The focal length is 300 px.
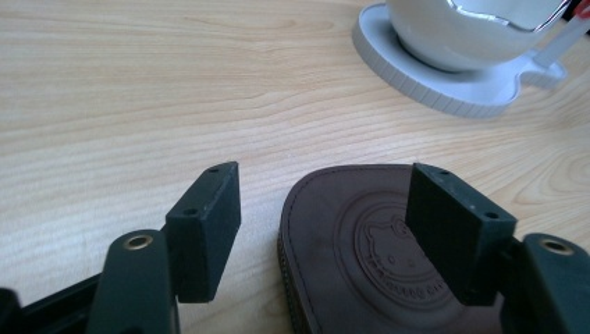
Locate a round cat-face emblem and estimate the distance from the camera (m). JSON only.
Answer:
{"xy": [388, 247], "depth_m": 0.129}

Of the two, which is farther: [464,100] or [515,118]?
[515,118]

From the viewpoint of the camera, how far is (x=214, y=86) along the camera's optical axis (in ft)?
0.66

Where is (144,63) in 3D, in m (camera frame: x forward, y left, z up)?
(0.196, 0.099, 0.068)

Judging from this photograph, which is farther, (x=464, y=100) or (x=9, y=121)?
(x=464, y=100)

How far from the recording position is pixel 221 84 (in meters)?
0.20

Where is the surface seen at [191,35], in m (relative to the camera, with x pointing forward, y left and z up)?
(0.228, 0.079, 0.100)

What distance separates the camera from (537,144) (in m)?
0.26

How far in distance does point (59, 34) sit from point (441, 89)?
27.9 cm

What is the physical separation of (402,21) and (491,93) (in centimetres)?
10.5

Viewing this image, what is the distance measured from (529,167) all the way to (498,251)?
21.8 cm

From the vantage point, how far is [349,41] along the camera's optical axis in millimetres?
286

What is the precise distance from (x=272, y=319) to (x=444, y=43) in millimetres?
230

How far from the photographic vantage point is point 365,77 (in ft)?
0.84

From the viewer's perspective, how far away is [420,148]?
21.7 cm

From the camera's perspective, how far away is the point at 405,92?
0.25m

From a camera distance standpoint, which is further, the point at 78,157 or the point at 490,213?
the point at 78,157

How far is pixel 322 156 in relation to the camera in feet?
0.61
